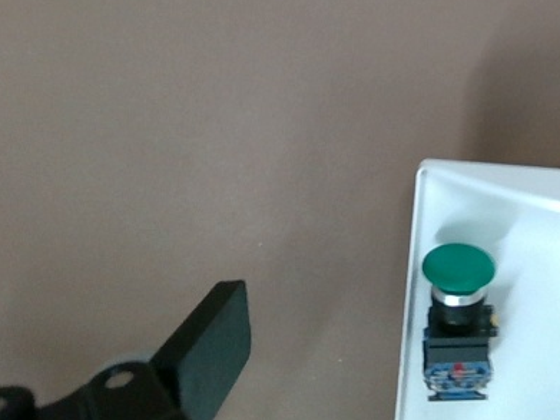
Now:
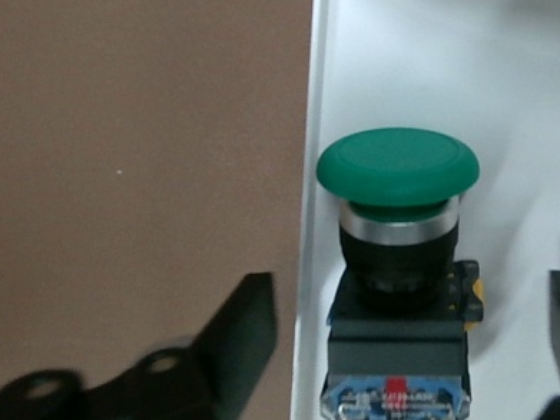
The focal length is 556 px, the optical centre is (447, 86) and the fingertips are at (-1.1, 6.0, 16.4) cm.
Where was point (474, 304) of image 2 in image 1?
[492, 328]
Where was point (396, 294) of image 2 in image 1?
[458, 326]
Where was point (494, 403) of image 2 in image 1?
[502, 370]
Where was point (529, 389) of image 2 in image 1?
[517, 360]
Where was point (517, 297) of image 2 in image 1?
[512, 320]
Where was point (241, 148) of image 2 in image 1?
[345, 227]
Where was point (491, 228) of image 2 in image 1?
[498, 288]
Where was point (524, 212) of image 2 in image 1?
[515, 280]
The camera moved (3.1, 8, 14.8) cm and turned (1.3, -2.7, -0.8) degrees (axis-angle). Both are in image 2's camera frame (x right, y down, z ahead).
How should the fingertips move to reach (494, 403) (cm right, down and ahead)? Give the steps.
In image 1: (502, 370)
Lens distortion: small
Without the rotation = (502, 370) rotated by (-1.3, 2.7, 0.8) degrees = (525, 389)
Shift in x = 525 − 494 = 31 px
Pixels from centre = 525 − 447 = 78 px
Depth = (focal length × move right − pixels from centre × move ahead) / shift = (556 × 3.1 − 78 × 14.8) / 31 = (1723.6 − 1154.4) / 31 = 569.2 / 31 = 18.4 cm
Right of the camera = (x − centre x) × depth / focal length = (494 − 447) × 18.4 / 556 = 1.6 cm
Down from the camera = (y − centre y) × depth / focal length = (403 − 86) × 18.4 / 556 = 10.5 cm
From the fingertips = (right, down, depth) − fingertips = (1.6, 10.5, 18.4) − (-1.1, 6.0, 16.4) = (2.7, 4.5, 2.0) cm
Between the fingers? no
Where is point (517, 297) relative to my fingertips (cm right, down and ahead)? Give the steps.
In image 1: (512, 320)
Lens distortion: small
Without the rotation = (512, 320) rotated by (-1.3, 2.7, 0.8) degrees = (536, 338)
Shift in y = 338 − 297 = 41 px
Pixels from centre = 338 − 86 = 252 px
Depth = (focal length × move down − pixels from centre × move ahead) / shift = (556 × 8 − 252 × 14.8) / 41 = (4448 − 3729.6) / 41 = 718.4 / 41 = 17.5 cm
Right of the camera = (x − centre x) × depth / focal length = (517 − 447) × 17.5 / 556 = 2.2 cm
Down from the camera = (y − centre y) × depth / focal length = (297 − 86) × 17.5 / 556 = 6.6 cm
From the fingertips = (right, down, depth) − fingertips = (2.2, 6.6, 17.5) − (-1.1, 6.0, 16.4) = (3.3, 0.6, 1.1) cm
Between the fingers? maybe
